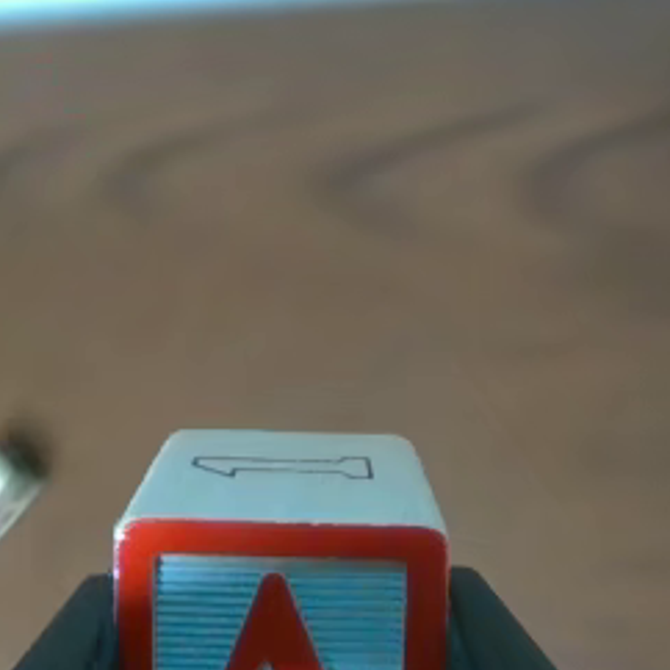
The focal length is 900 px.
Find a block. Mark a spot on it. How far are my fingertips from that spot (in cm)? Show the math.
Where the fingertips would meet: at (264, 643), depth ≈ 9.5 cm
Block: at (283, 563), depth ≈ 7.5 cm
Ahead = object depth − fingertip depth = 7.5 − 9.5 = -2.0 cm
Right of the fingertips ≈ 0.2 cm
Down from the fingertips ≈ -1.4 cm
Total distance = √(ahead² + right² + down²) = √((-2.0)² + 0.2² + (-1.4)²) = 2.4 cm
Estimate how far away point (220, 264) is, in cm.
42.1
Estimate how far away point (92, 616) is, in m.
0.08
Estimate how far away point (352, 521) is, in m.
0.08
